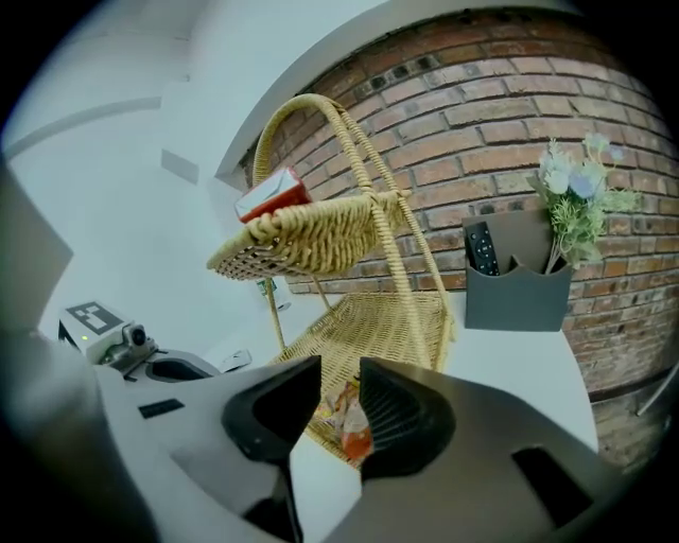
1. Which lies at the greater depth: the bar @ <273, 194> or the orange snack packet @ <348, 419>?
The orange snack packet is the more distant one.
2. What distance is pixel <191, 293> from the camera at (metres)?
0.56 m or so.
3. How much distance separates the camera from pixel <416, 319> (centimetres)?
Around 9 cm.
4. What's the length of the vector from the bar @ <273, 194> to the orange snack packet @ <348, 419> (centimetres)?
It comes to 20 cm.
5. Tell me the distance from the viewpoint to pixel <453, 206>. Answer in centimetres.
It's 33 cm away.
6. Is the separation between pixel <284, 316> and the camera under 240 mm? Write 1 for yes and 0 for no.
0
